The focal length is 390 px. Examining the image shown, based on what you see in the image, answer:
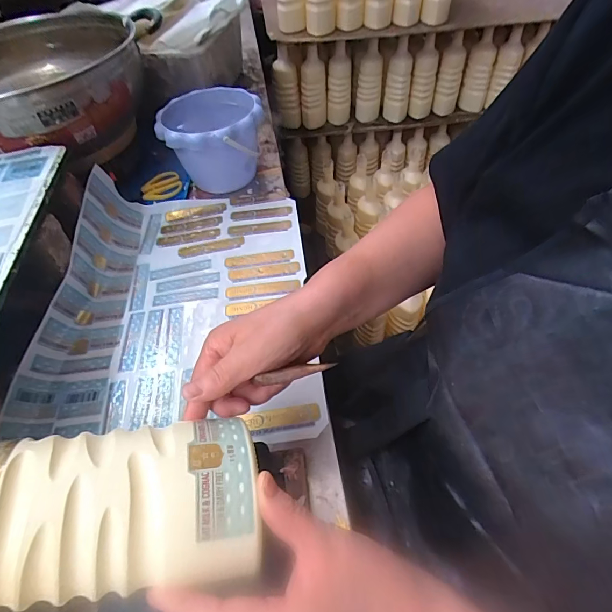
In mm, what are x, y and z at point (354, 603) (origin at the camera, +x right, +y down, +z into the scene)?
(26, 160, 212)

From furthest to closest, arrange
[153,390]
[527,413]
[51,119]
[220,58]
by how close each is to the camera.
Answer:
[220,58] → [51,119] → [153,390] → [527,413]

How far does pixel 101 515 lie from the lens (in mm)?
213

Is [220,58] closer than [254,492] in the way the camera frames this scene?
No

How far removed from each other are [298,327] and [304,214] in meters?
1.292

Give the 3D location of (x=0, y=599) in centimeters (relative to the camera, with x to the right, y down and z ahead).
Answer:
(-15.4, 14.8, 19.7)

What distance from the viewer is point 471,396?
0.802 ft

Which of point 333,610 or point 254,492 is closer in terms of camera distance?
point 333,610

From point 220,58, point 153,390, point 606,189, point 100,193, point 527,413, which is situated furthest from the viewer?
point 220,58

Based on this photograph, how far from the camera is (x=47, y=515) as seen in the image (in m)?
0.203

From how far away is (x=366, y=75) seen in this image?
117.5cm

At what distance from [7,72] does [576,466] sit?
896 millimetres

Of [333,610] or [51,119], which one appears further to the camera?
[51,119]

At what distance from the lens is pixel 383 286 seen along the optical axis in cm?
34.9

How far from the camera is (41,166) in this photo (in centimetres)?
46.6

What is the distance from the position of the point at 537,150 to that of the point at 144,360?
40.8 cm

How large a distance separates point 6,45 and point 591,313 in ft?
2.815

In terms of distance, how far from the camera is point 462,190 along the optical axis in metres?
0.307

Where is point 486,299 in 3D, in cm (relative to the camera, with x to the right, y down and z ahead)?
(11.4, -0.4, 24.9)

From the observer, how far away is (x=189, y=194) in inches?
24.46

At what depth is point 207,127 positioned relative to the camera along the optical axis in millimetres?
647

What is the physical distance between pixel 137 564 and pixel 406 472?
228 millimetres
